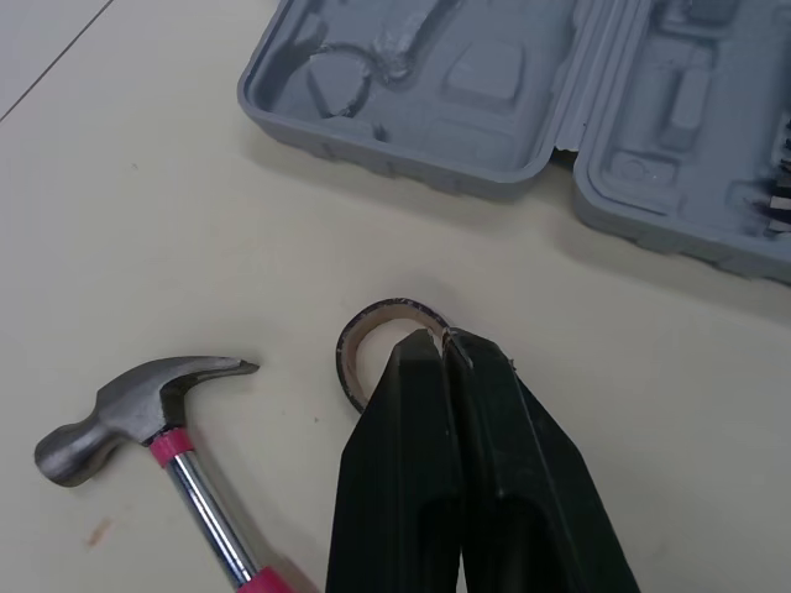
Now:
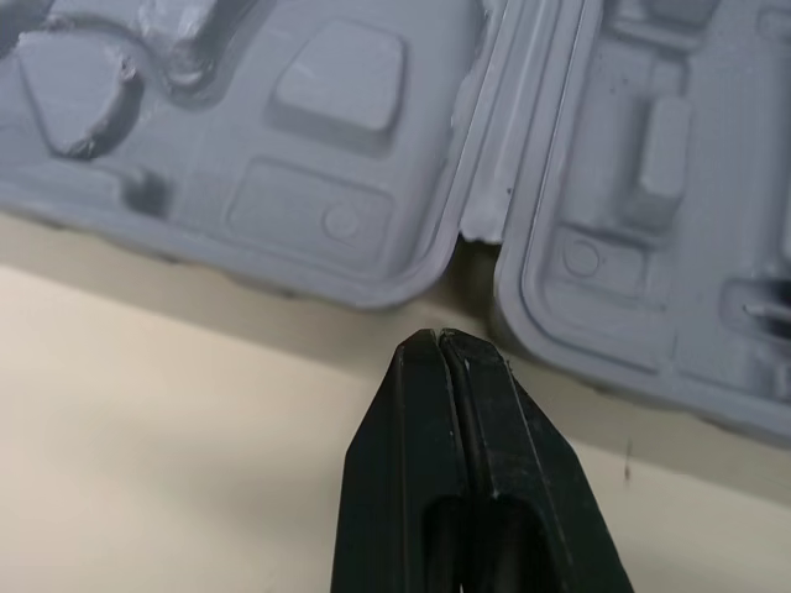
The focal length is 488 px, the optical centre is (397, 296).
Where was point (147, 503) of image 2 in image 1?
[554, 311]
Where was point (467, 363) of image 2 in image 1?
on the gripper
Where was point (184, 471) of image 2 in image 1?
[576, 299]
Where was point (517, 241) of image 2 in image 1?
moved
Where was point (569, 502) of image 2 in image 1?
on the gripper
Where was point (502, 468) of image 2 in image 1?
on the gripper
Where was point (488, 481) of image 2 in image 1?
on the gripper
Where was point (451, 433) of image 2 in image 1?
on the gripper
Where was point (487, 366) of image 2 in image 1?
on the gripper
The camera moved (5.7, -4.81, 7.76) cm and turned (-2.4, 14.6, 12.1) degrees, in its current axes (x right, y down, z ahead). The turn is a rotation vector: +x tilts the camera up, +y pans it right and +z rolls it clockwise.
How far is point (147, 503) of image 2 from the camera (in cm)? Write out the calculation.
In image 1: (554, 311)
Lens distortion: small
Without the rotation = (554, 311) rotated by (2.4, -14.6, -12.1) degrees = (423, 271)
Disparity in x = 423 - 147 = 276 px
Pixels from centre = 423 - 397 = 26 px
Depth = (focal length · move right - pixels from centre · move ahead) / disparity = (488 · 5.7 - 26 · 7.76) / 276 = (2781.6 - 201.76) / 276 = 2579.84 / 276 = 9.3 cm
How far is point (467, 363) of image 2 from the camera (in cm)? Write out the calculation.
In image 1: it moves with the camera, so can't triangulate
Estimated depth ≈ 7.9 cm
